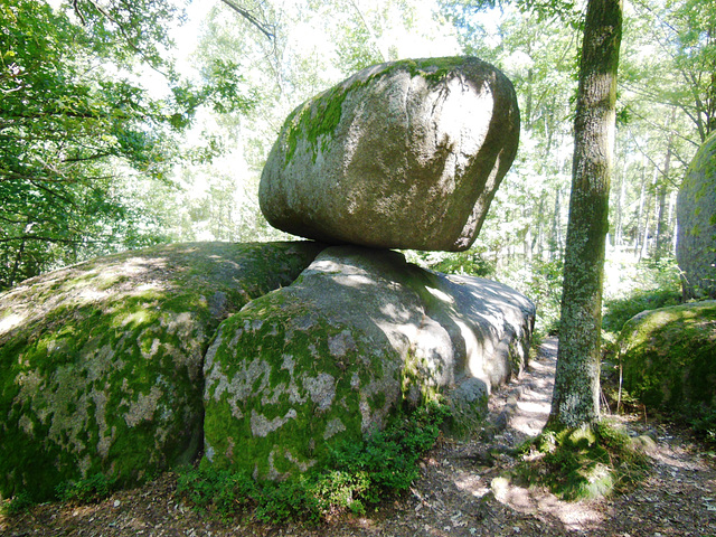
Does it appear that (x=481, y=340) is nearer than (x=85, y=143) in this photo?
Yes

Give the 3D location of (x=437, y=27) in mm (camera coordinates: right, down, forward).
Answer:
(3841, -11575, 16719)

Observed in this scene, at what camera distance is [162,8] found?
8.67 metres

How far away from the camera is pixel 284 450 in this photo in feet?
11.4

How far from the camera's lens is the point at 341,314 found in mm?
4543

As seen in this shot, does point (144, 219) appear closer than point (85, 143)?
No

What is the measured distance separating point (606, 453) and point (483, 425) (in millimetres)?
1552

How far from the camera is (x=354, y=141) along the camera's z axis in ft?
15.7

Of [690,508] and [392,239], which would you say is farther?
[392,239]

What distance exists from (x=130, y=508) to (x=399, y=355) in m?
3.19

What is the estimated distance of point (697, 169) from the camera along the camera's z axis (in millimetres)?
8242

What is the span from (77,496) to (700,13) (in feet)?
57.2

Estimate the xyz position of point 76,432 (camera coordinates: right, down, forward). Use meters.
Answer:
(-2.95, 1.72, 3.66)

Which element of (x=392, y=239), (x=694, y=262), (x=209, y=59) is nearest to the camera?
(x=392, y=239)

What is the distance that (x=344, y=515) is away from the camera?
3.15 meters

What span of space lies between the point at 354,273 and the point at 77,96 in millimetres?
4914

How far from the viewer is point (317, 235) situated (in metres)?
6.93

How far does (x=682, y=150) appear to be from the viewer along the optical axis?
2389 centimetres

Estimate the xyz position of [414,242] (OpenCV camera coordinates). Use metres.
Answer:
(0.90, -0.42, 5.56)

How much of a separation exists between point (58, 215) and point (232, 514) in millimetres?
7488

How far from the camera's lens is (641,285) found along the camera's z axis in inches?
401

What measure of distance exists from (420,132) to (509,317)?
4.84m

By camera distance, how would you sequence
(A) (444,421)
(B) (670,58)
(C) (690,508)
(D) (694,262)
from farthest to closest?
(B) (670,58) → (D) (694,262) → (A) (444,421) → (C) (690,508)
